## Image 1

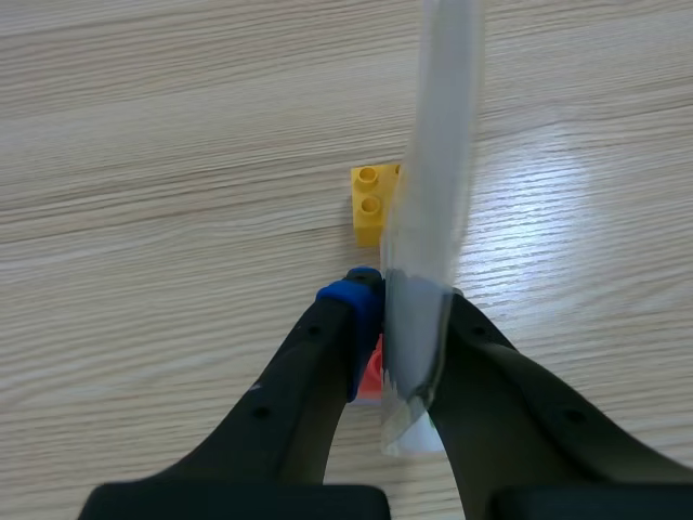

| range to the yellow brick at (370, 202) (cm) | 17.8 |
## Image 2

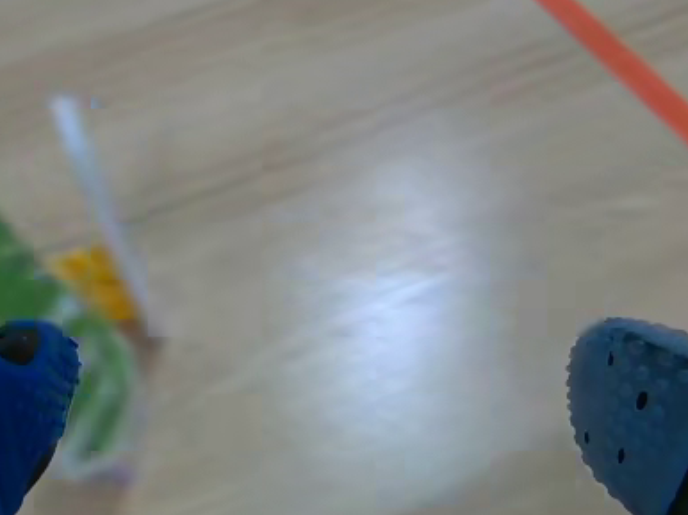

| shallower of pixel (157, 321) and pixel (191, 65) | pixel (157, 321) |
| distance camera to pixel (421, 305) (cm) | 31.2 |
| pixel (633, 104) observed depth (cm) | 38.6 |
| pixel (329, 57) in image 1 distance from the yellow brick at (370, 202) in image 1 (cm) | 12.2 |
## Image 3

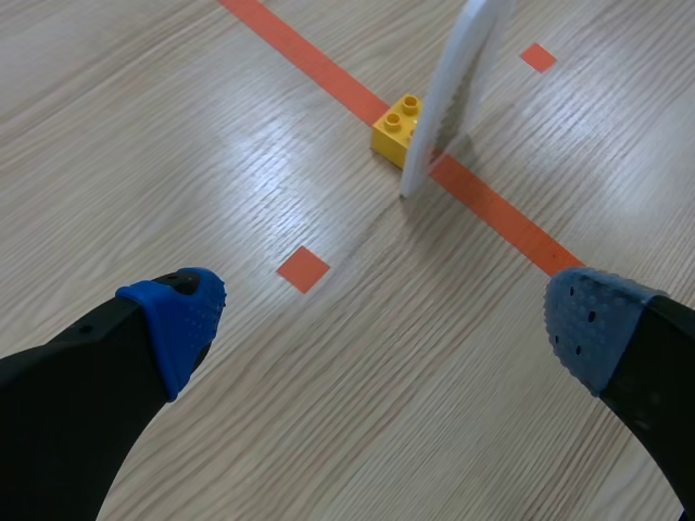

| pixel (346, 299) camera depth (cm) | 21.8 |
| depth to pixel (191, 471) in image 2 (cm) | 26.5 |
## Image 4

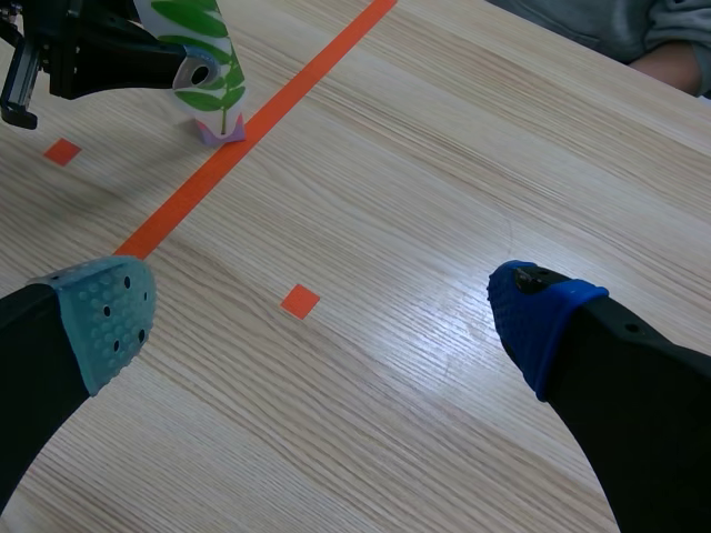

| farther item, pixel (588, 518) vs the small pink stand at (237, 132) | small pink stand at (237, 132) |
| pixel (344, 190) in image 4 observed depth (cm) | 34.6 |
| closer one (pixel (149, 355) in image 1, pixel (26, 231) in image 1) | pixel (149, 355) in image 1 |
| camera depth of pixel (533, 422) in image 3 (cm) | 20.2 |
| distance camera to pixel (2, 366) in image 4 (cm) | 7.0 |
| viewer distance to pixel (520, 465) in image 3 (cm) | 19.6 |
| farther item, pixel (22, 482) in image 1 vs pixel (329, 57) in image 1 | pixel (329, 57) in image 1 |
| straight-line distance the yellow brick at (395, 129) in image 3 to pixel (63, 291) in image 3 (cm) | 19.0 |
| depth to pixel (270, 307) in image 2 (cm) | 30.9 |
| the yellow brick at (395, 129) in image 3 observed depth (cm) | 23.1 |
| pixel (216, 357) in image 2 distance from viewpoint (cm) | 29.4 |
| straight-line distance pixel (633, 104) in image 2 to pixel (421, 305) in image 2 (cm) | 16.9 |
